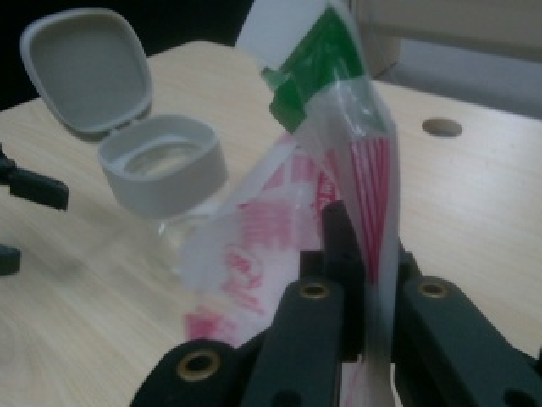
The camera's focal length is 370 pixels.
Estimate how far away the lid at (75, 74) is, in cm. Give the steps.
Actual span: about 7.5 cm
Opposite edges: (40, 92), (140, 42)
Span in pixels = sqrt((140 - 40)^2 + (92 - 42)^2) = 112 px
Distance from the camera = focal length * actual span / span in pixels = 370 * 7.5 / 112 = 24.8 cm
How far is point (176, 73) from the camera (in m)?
0.619
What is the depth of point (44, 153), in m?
0.448
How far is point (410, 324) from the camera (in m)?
0.066
